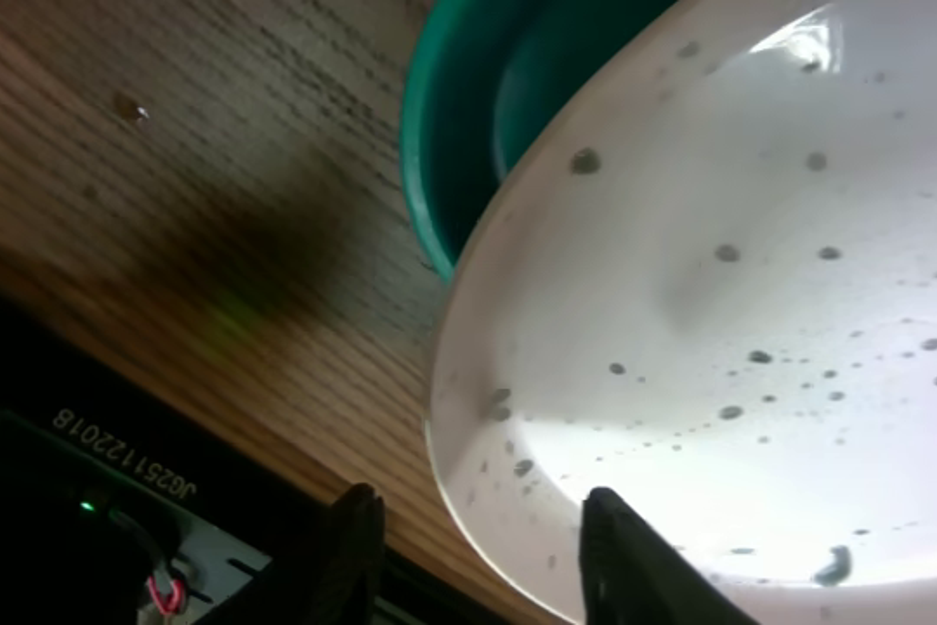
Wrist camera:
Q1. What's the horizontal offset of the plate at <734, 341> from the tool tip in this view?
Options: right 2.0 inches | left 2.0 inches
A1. right 2.0 inches

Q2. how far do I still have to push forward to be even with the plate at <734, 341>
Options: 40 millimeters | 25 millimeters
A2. 25 millimeters

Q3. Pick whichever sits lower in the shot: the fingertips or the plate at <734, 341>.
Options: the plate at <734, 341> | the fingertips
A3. the fingertips

